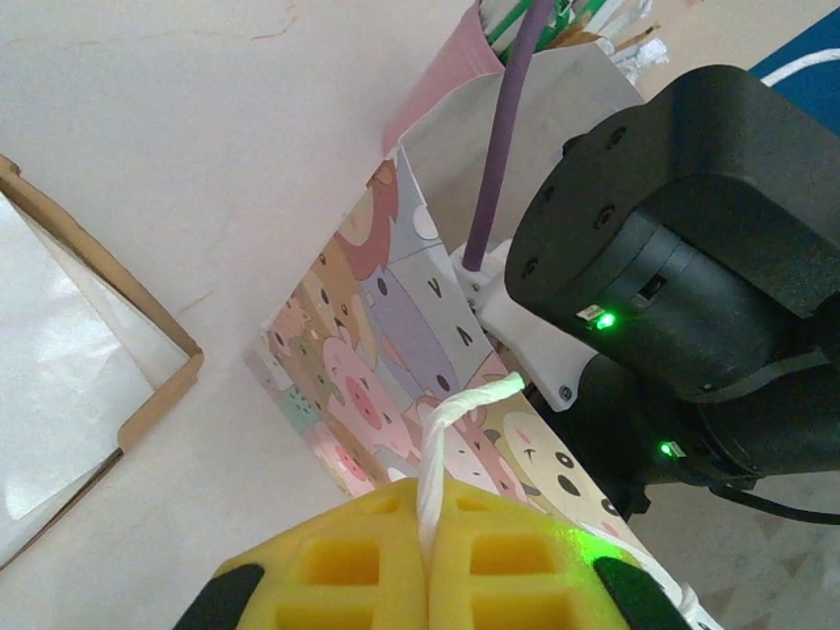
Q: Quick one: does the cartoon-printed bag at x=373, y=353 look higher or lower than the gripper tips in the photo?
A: higher
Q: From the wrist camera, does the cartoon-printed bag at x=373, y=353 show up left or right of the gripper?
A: left
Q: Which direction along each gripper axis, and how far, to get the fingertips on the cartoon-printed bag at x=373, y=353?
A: left: 2.1 centimetres; down: 3.1 centimetres; forward: 10.8 centimetres
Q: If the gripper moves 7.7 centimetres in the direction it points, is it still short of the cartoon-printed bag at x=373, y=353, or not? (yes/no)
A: yes
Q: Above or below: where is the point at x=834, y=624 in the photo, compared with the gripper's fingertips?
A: below
